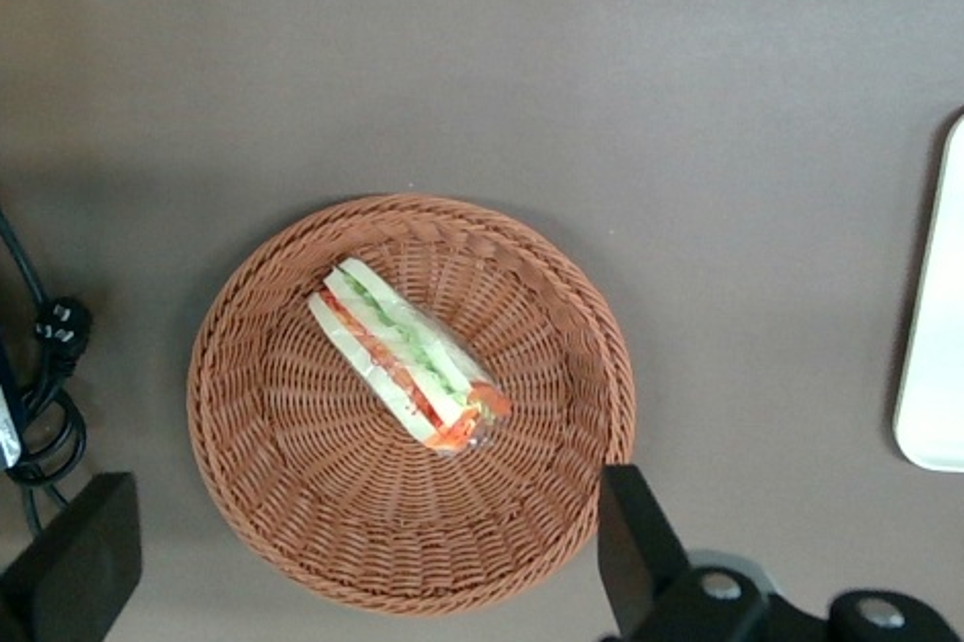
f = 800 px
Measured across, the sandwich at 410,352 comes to 5.6 cm.
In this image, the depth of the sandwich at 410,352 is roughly 47.3 cm.
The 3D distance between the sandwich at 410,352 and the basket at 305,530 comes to 18.6 cm.
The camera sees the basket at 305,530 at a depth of 56.1 cm.
